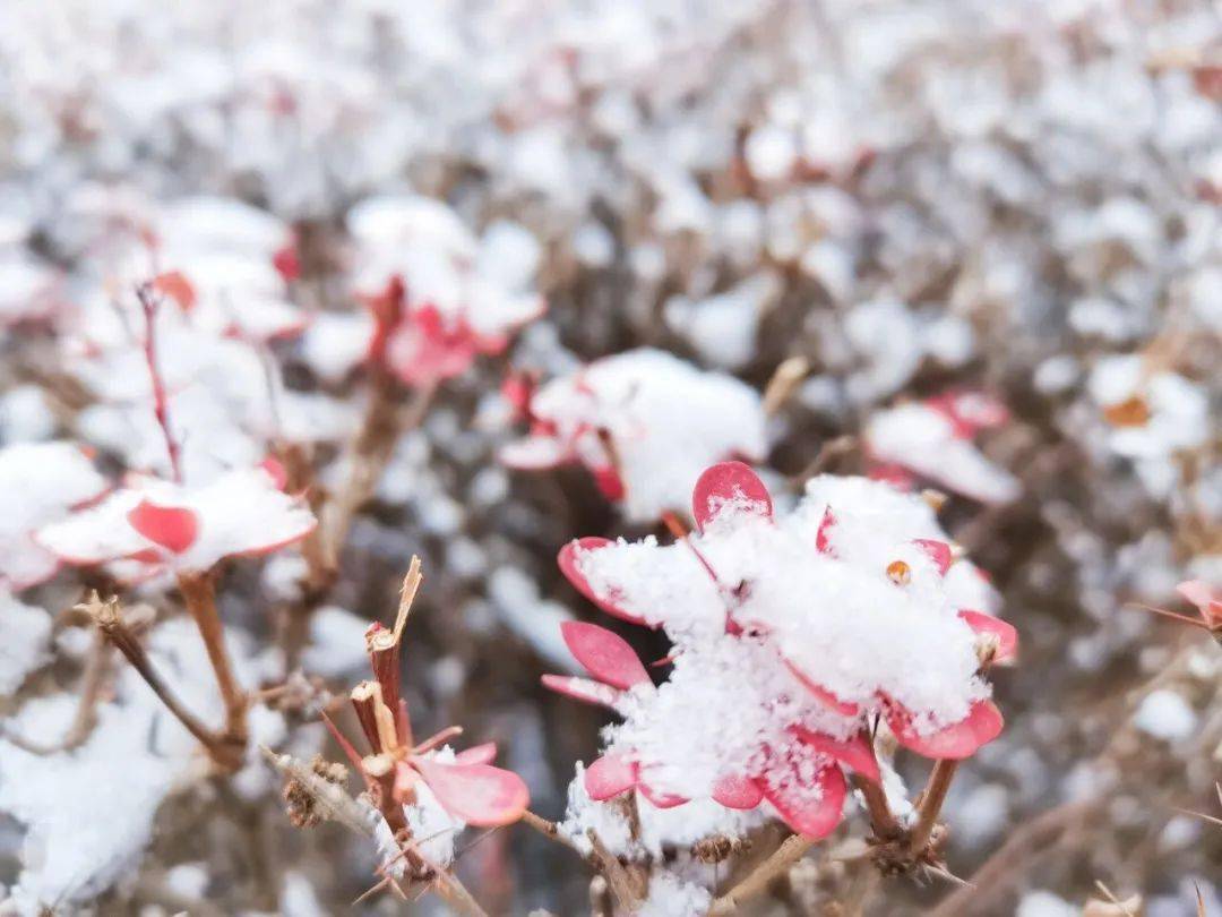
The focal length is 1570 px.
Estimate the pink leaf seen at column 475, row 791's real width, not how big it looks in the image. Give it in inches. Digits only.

0.3

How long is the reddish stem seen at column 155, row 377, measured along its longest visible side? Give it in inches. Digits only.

1.3

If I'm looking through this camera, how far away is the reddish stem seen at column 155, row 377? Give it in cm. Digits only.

24.7

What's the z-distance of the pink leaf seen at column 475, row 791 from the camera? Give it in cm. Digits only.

19.4

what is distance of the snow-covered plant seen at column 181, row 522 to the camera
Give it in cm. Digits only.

22.2

